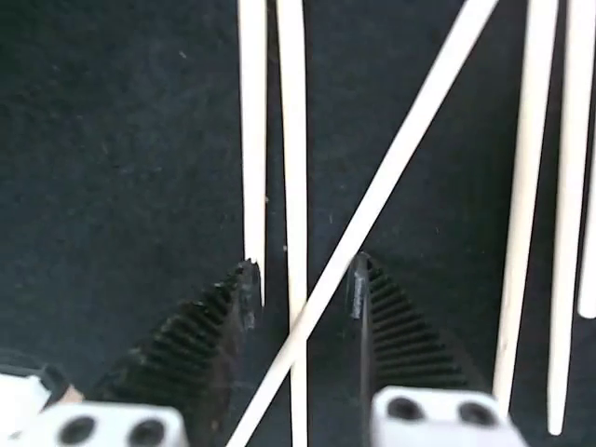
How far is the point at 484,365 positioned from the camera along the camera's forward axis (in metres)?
0.154

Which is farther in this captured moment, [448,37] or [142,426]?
[448,37]

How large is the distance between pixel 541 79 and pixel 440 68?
0.086 feet

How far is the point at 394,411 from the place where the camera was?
0.078 m

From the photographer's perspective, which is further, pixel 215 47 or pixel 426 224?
pixel 426 224

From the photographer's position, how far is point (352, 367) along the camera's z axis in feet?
0.502

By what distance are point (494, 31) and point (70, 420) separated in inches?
4.89

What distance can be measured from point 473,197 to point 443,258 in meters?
0.021

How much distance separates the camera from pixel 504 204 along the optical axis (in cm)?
12.6

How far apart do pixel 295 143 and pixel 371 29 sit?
34mm

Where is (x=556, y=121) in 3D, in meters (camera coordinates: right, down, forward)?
(0.071, -0.026, 0.115)

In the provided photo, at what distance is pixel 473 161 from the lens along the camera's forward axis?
0.395 feet

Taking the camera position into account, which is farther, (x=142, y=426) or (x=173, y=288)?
(x=173, y=288)

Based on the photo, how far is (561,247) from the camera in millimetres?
130

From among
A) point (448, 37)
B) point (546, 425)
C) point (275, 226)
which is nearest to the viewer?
point (448, 37)

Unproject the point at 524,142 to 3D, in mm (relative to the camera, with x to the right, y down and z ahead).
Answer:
(64, -21, 117)

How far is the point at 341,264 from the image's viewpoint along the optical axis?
133 millimetres

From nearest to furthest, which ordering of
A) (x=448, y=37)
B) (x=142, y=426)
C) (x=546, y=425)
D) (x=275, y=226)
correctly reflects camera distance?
1. (x=142, y=426)
2. (x=448, y=37)
3. (x=275, y=226)
4. (x=546, y=425)

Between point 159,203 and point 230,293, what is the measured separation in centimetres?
3.4

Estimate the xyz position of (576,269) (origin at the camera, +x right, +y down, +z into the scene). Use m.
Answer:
(0.091, 0.017, 0.136)

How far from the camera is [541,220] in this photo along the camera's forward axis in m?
0.128

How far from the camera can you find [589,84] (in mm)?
109
